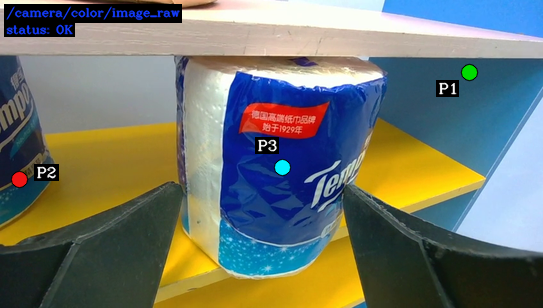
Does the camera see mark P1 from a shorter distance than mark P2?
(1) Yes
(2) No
2
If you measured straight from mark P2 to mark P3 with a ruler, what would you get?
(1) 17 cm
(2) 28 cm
1
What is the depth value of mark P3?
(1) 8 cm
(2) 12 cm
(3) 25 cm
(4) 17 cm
2
